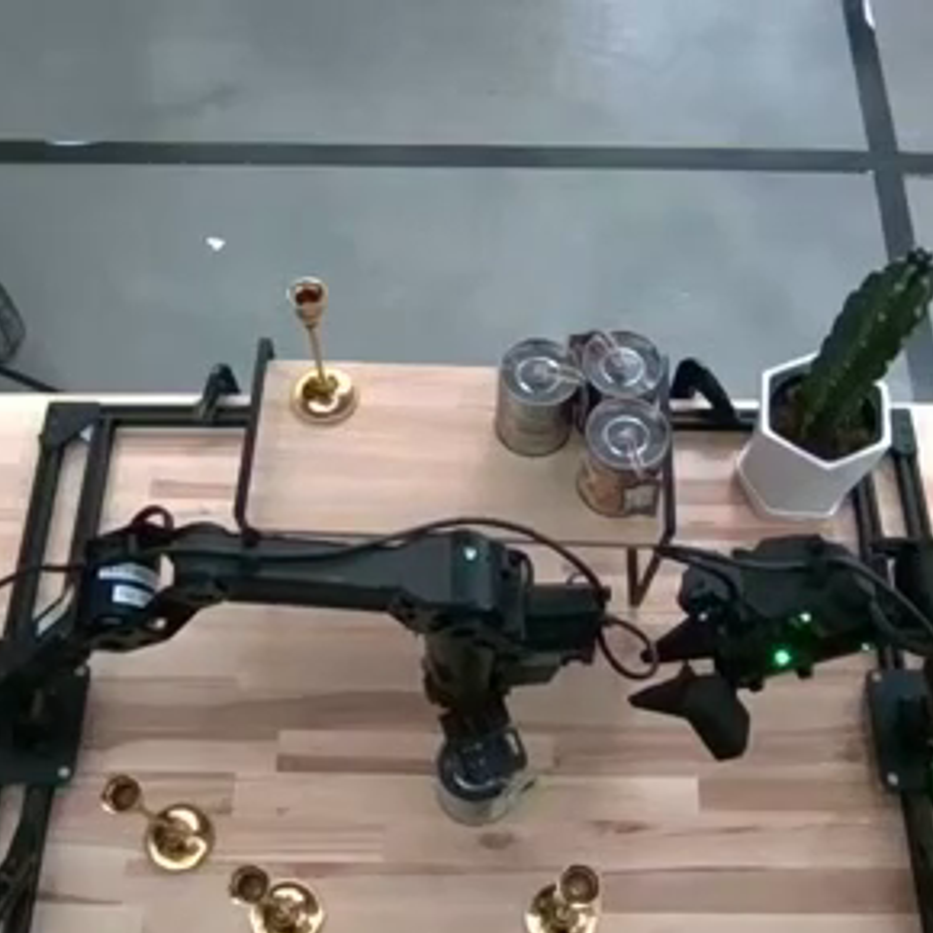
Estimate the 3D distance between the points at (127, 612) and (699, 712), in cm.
41.8
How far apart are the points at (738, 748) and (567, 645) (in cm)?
14.8
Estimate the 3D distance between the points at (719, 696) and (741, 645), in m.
0.051
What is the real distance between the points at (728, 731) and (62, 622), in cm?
51.3
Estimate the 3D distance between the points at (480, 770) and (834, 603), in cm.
31.1
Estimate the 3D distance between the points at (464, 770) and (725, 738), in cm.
21.4
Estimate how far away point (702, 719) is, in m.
0.752
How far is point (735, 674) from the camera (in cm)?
80.2
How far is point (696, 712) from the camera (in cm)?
75.0
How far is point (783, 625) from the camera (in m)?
0.772
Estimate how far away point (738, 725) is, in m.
0.766
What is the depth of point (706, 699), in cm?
75.1
